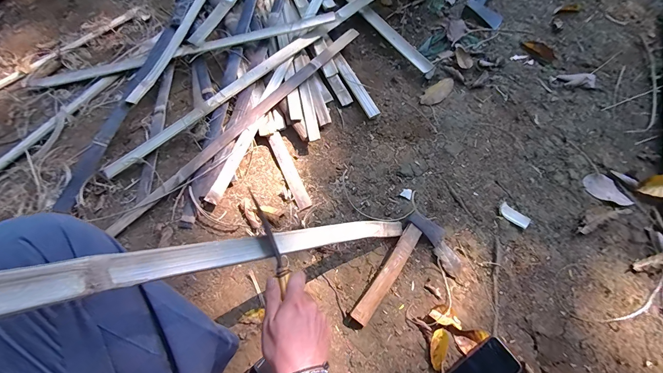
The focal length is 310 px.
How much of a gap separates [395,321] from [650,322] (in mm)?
528

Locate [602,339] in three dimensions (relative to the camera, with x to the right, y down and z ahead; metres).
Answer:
(0.542, 0.305, 0.618)

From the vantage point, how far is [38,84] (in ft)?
2.955

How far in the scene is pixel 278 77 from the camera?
84.2 cm

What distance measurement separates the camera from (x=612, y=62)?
3.026ft

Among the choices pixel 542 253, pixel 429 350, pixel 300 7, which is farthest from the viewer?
pixel 300 7

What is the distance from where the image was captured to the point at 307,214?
727 mm

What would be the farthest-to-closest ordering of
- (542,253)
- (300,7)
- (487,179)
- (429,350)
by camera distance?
1. (300,7)
2. (487,179)
3. (542,253)
4. (429,350)

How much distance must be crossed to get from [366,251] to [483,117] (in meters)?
0.495

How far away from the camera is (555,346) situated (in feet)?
1.994

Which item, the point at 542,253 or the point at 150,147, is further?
the point at 150,147

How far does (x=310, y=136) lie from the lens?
784mm

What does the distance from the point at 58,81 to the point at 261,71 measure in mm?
599

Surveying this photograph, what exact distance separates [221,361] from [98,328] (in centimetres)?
17.5

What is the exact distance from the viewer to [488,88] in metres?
0.879

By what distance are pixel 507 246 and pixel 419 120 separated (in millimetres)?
374

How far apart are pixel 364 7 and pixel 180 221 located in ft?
2.650

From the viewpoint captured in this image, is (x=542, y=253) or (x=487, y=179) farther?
(x=487, y=179)

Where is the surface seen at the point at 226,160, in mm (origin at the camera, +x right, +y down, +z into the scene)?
(-253, -62, 753)

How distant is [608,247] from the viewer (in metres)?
0.695

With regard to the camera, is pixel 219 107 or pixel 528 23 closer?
pixel 219 107

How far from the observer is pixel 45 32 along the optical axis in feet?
3.275

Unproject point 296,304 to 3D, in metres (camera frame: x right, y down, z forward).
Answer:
(-0.044, 0.150, 0.396)
